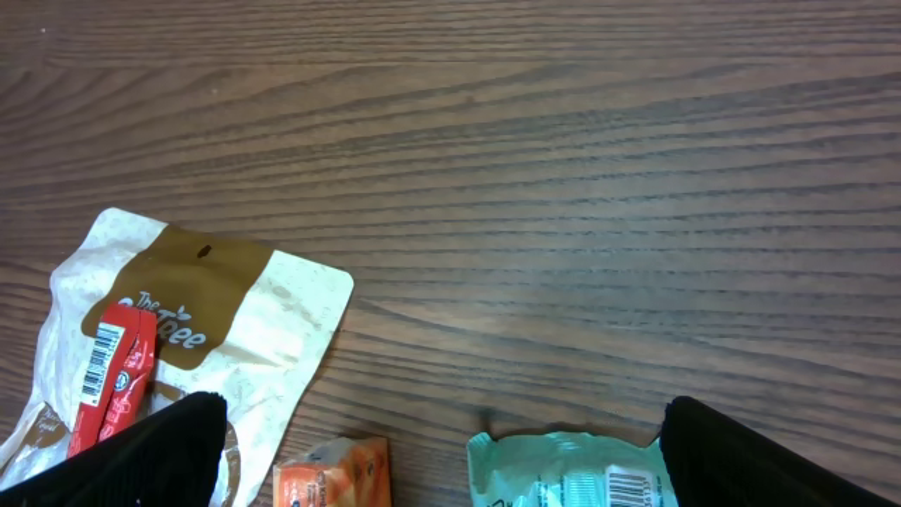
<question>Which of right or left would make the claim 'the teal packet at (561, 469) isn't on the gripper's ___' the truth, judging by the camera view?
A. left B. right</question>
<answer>A. left</answer>
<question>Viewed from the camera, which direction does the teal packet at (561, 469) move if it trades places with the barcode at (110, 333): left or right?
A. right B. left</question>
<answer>B. left</answer>
